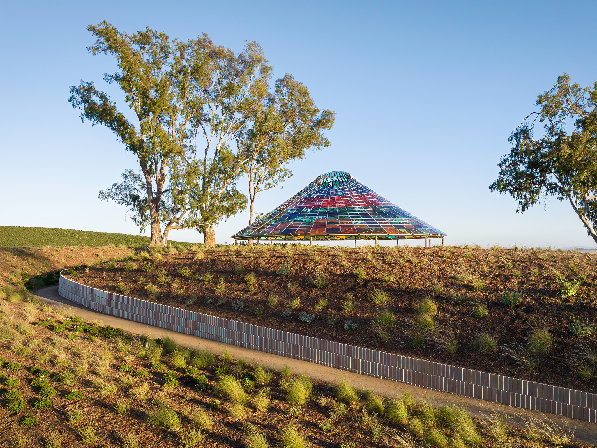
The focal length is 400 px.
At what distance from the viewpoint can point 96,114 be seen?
2837cm

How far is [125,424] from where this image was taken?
291 inches

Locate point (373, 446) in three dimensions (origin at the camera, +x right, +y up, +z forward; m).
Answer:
(1.20, -3.57, 6.29)

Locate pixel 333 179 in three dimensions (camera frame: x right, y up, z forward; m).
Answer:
(3.18, 4.05, 35.62)

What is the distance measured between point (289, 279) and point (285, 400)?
6.44 meters

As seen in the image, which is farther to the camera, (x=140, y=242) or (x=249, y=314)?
(x=140, y=242)

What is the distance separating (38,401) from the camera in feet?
26.9

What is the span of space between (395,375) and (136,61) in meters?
26.0

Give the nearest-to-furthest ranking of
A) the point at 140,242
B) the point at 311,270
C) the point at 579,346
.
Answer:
the point at 579,346 → the point at 311,270 → the point at 140,242

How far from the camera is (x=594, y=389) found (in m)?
7.44

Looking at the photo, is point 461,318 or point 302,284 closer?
point 461,318

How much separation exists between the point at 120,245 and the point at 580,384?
3055 cm

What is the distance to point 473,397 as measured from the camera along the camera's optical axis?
811 cm

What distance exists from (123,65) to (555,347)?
27748 millimetres

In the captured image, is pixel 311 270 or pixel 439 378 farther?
pixel 311 270

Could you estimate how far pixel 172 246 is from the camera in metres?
24.8

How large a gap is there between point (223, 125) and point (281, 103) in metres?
6.15

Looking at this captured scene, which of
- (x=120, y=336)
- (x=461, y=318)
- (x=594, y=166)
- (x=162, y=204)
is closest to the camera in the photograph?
(x=461, y=318)

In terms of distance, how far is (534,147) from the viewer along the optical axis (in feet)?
78.1

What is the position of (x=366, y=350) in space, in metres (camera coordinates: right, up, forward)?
(1.66, -3.06, 9.50)

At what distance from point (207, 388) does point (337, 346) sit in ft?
10.7

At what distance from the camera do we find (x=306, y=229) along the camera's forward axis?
2794 centimetres

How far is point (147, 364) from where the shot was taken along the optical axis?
33.2ft
